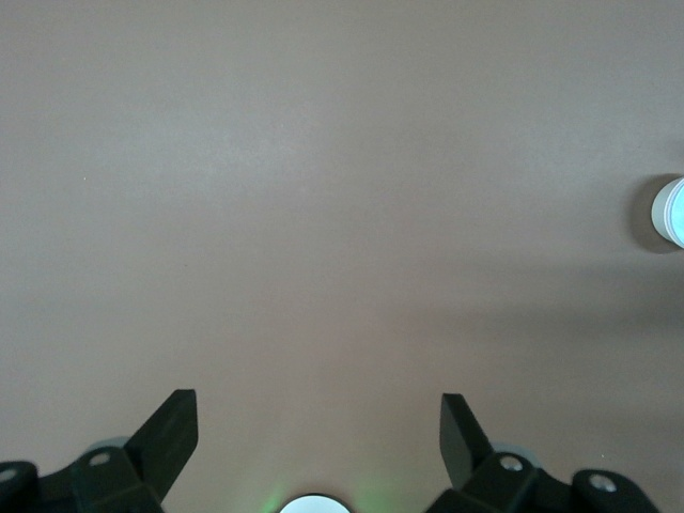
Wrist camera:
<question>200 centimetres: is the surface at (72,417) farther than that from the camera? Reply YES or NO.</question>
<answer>NO.</answer>
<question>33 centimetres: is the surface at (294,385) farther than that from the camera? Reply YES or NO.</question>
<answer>YES.</answer>
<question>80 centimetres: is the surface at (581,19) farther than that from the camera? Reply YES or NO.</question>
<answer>NO.</answer>
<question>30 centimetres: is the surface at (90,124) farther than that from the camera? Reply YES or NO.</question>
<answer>YES.</answer>
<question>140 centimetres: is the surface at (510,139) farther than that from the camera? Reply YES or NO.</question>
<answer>NO.</answer>
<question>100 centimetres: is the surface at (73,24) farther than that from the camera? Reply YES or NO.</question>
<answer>NO.</answer>
